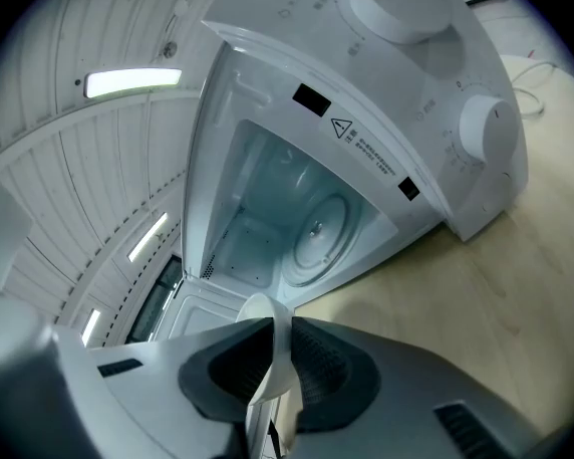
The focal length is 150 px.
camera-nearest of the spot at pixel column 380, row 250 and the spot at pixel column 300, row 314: the spot at pixel column 380, row 250
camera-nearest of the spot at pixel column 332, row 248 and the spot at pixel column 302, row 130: the spot at pixel column 302, row 130
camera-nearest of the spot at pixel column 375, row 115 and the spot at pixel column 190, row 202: the spot at pixel column 375, row 115
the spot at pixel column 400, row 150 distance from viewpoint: 8.3 centimeters
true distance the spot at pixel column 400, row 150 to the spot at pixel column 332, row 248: 17.7 centimeters
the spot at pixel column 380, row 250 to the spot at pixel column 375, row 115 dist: 14.6 centimeters
